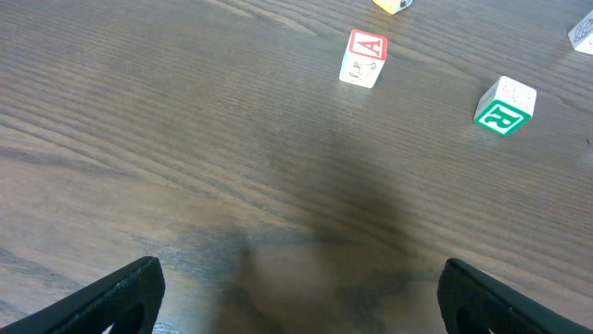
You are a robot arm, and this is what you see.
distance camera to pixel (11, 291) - 15.4 centimeters.
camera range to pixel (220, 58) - 25.0 centimeters.
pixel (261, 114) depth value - 22.8 centimeters.
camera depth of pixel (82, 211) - 17.7 centimeters.
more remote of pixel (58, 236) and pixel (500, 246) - Pixel (500, 246).
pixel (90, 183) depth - 18.6 centimeters.
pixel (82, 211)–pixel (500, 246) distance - 26.8 centimeters.
